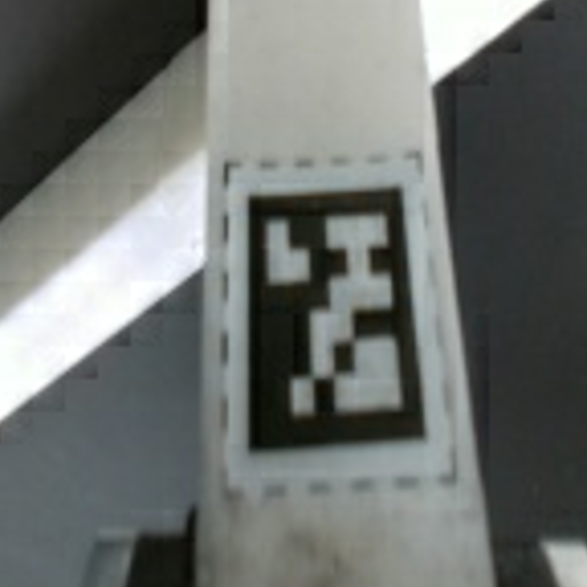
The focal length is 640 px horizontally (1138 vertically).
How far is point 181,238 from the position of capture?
0.17 meters

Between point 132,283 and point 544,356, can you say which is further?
point 544,356

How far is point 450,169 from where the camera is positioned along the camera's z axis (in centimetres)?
20.6

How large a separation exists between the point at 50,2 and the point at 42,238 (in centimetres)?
4.1

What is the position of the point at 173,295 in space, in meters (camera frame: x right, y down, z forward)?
(-0.043, 0.000, 0.233)

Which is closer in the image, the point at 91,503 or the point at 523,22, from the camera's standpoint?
the point at 523,22

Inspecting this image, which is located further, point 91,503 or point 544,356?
point 91,503

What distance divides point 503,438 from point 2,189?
200mm

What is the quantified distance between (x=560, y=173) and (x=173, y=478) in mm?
175

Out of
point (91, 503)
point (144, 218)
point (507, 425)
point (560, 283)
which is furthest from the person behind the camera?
point (91, 503)

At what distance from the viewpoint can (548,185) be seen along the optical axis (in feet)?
0.68

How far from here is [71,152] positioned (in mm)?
204

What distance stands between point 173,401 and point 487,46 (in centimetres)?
14.5

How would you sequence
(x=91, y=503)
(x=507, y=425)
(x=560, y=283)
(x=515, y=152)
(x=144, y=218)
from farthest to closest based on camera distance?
(x=91, y=503) > (x=507, y=425) > (x=560, y=283) > (x=515, y=152) > (x=144, y=218)

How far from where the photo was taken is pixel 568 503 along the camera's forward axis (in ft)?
0.96

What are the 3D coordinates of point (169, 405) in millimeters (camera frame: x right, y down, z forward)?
(-51, 26, 264)

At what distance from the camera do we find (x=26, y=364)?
0.20m

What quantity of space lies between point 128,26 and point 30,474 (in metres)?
0.15

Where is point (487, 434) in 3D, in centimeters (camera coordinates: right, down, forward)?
(8.1, 3.3, 26.9)

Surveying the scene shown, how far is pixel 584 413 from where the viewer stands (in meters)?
0.26

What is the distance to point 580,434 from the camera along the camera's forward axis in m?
0.27

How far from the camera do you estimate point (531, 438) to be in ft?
0.89

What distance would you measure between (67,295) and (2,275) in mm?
31
